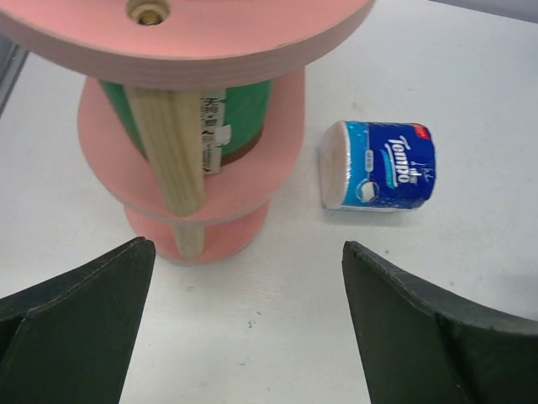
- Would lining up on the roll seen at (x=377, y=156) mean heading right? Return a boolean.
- True
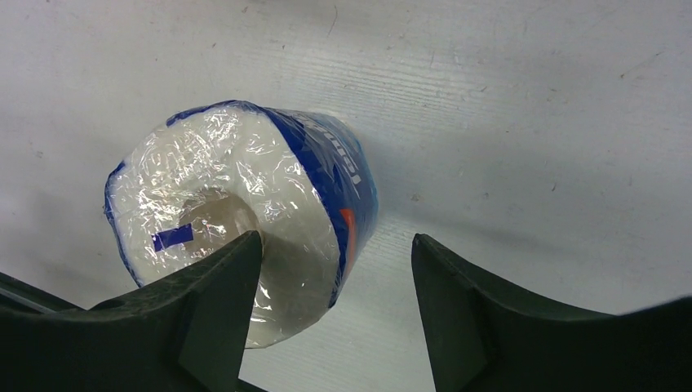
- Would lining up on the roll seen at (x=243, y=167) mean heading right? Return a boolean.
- False
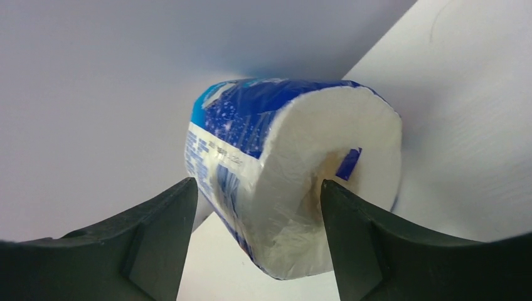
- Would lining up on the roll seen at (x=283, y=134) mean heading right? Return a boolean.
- True
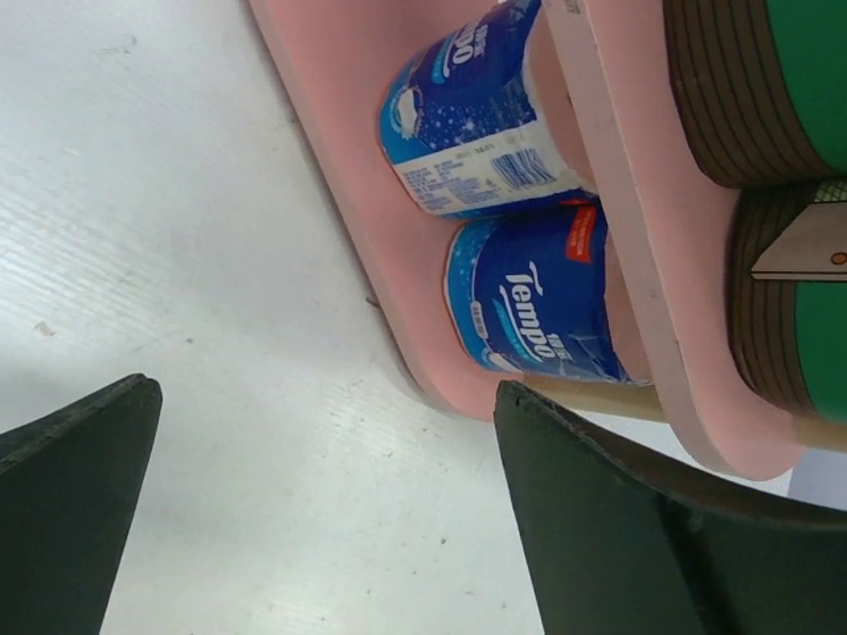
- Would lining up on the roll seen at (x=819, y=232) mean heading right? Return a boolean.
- True
